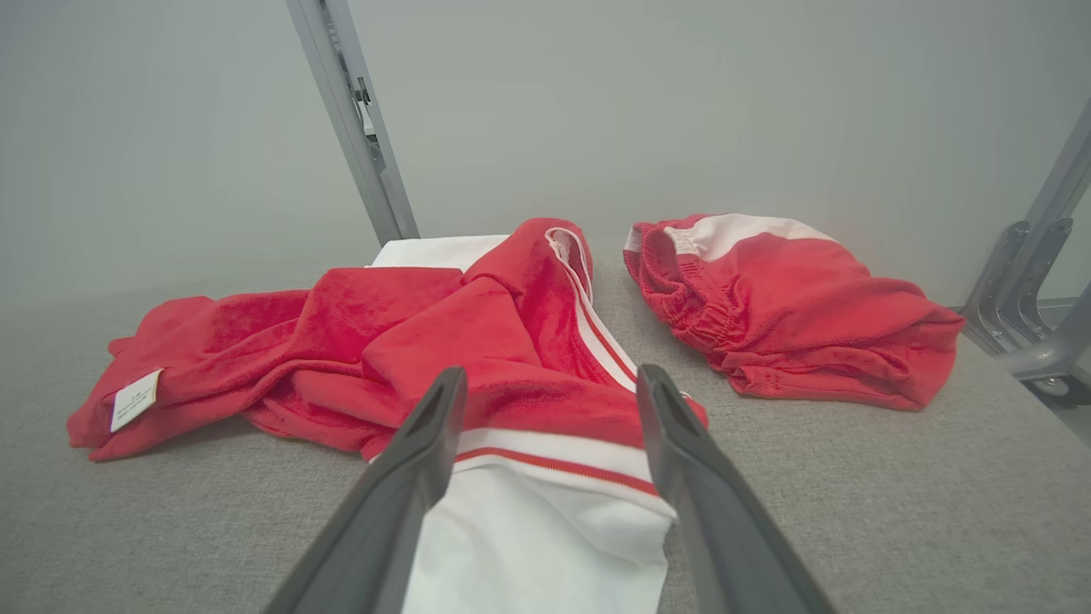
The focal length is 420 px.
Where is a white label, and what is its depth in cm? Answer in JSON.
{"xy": [134, 397], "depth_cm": 20.1}
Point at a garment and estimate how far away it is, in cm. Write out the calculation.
Pixel: (812, 331)
Endpoints: (643, 294), (962, 326)
Apparent size = sqrt((962 - 643)^2 + (326 - 294)^2) = 321 px
True size: about 16.6 cm
Depth = focal length * true size / apparent size = 420 * 16.6 / 321 = 21.7 cm
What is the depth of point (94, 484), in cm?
20.9
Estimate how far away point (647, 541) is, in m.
0.14
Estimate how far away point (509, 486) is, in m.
0.17
